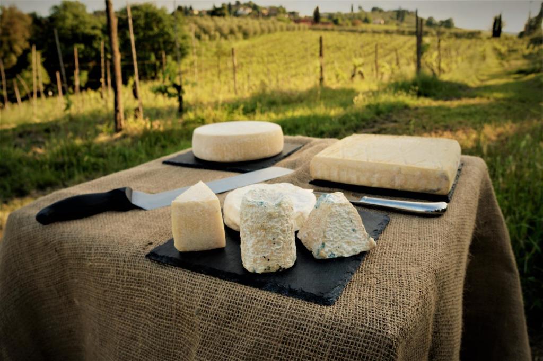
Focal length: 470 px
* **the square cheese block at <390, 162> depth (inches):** 26.4
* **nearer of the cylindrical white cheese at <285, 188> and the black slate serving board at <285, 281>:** black slate serving board
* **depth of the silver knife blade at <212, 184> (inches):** 29.2
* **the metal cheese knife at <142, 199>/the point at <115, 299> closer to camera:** point at <115, 299>
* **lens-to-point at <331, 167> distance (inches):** 27.9
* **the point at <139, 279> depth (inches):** 21.5
